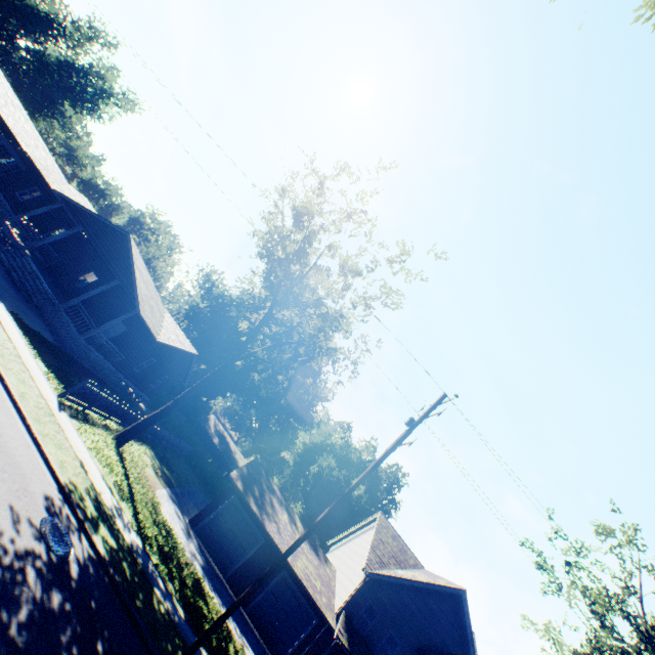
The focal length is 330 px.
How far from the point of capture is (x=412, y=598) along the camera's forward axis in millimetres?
21531

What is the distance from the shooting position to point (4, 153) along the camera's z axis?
3048 centimetres

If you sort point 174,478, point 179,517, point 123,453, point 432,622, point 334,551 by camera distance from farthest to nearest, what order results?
point 334,551 > point 174,478 > point 432,622 > point 179,517 > point 123,453

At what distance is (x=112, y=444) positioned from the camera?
16109 mm

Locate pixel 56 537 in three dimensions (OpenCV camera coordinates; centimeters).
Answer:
(-640, 497, 775)

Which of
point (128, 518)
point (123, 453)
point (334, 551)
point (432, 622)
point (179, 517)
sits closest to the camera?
point (128, 518)

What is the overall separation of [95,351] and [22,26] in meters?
86.1

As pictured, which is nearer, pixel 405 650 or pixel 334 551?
pixel 405 650

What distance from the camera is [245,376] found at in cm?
4825

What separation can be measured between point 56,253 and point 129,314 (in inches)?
477

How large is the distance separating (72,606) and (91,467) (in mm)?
6097

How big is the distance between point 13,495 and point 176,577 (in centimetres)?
830

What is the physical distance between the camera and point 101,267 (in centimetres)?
2644

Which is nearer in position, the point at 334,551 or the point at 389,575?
the point at 389,575

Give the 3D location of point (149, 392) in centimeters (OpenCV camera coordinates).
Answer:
(-1702, 623, 3139)

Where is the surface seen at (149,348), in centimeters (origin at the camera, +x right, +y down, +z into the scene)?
(-1355, 160, 2500)

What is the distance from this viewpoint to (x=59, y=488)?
364 inches

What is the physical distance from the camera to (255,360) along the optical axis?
48250 millimetres

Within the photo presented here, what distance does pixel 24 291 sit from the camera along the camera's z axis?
59.8 ft

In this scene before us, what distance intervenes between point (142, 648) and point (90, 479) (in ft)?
17.7

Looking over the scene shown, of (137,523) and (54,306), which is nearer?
(137,523)

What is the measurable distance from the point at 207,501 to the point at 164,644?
89.5ft

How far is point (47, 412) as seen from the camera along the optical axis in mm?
11328
